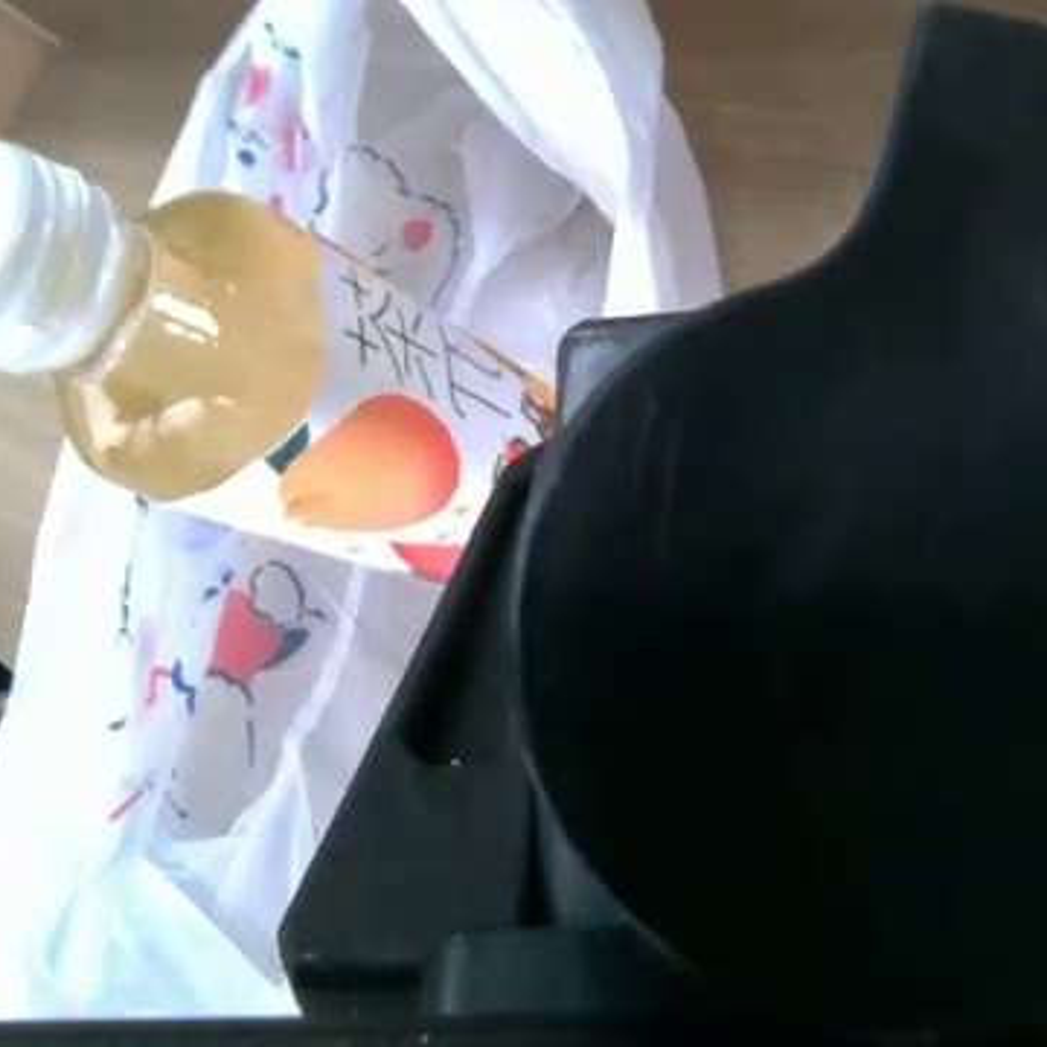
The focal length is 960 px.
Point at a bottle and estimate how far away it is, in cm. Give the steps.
Location: (277, 402)
Edge pixels: (134, 490), (286, 225)
Span in pixels = √((286 - 134)² + (490 - 225)²) = 305 px
True span ≈ 6.5 cm
Depth = focal length · true span / span in pixels = 960 · 6.5 / 305 = 20.5 cm
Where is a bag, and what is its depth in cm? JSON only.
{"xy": [245, 667], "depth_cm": 34.3}
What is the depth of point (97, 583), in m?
0.252
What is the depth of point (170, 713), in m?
0.282
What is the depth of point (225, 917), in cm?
30.8
